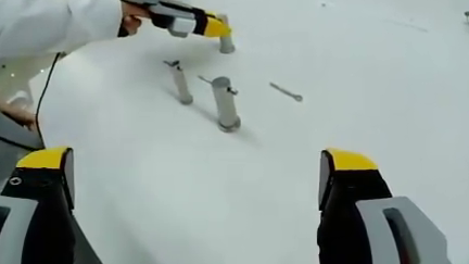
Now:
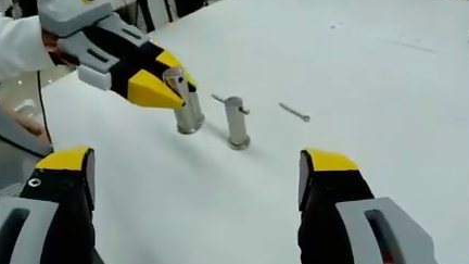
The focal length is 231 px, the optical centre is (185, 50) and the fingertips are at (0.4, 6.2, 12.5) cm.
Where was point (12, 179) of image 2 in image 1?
[4, 173]
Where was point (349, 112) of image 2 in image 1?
[343, 91]
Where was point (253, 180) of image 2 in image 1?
[245, 164]
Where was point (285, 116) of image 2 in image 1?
[276, 96]
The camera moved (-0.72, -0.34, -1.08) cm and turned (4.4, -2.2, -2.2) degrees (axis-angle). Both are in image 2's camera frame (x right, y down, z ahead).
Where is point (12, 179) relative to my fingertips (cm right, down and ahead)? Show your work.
Match in image 1: (4, 173)
Lens distortion: too large to triangulate
Depth ≈ 19.1 cm
Right of the camera ≈ -21.5 cm
Down from the camera ≈ 16.0 cm
From the fingertips = (right, down, depth) - fingertips = (-21.5, 16.0, 19.1) - (0.4, 6.2, 12.5) = (-21.9, 9.8, 6.6) cm
Between the fingers? no
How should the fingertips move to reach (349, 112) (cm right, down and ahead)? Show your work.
Match in image 1: (343, 91)
Lens distortion: too large to triangulate
Depth ≈ 23.7 cm
Right of the camera ≈ 21.1 cm
Down from the camera ≈ 8.0 cm
From the fingertips = (right, down, depth) - fingertips = (21.1, 8.0, 23.7) - (0.4, 6.2, 12.5) = (20.7, 1.8, 11.2) cm
Between the fingers? no
